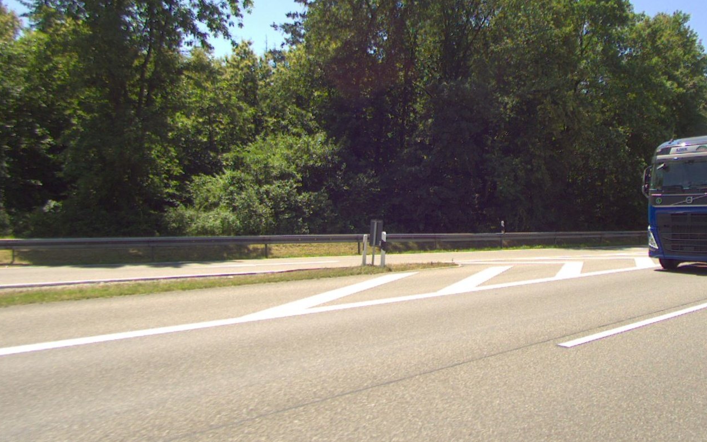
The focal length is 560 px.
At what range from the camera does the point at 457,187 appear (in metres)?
33.0

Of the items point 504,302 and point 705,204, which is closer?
point 504,302

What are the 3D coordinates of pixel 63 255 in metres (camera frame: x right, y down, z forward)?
(-10.46, 1.20, 20.82)

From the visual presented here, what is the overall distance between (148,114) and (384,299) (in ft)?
66.2

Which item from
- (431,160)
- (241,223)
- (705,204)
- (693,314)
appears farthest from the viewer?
(431,160)

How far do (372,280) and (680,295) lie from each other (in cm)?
615

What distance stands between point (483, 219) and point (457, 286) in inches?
985

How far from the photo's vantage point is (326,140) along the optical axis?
127 ft

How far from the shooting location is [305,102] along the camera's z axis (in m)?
49.0

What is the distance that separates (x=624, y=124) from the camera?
36.3 m

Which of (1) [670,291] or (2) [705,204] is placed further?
(2) [705,204]

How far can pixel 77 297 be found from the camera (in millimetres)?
10085

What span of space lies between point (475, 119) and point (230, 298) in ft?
86.7

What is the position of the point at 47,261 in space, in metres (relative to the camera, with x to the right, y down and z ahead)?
(-9.65, 1.23, 18.25)

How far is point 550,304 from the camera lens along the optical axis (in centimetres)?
899

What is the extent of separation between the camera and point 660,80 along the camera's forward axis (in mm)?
32610

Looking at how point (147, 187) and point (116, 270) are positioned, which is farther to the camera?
point (147, 187)

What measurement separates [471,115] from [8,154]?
28.3 meters

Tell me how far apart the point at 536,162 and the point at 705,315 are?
25.3 meters

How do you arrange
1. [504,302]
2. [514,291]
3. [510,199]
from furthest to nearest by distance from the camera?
[510,199]
[514,291]
[504,302]

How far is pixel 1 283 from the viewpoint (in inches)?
506

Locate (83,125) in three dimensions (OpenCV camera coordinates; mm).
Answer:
(-12970, -4452, 27612)

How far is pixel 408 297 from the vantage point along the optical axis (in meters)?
9.93
